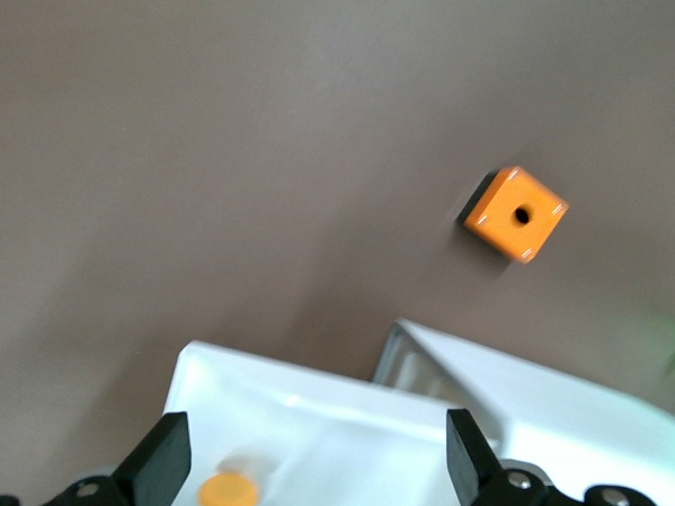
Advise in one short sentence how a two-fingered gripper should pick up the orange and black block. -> Line the fingers up with two opposite sides of the block and close on them gently.
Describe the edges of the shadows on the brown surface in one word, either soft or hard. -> Soft
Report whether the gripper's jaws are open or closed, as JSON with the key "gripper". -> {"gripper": "open"}
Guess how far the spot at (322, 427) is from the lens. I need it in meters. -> 0.305 m.
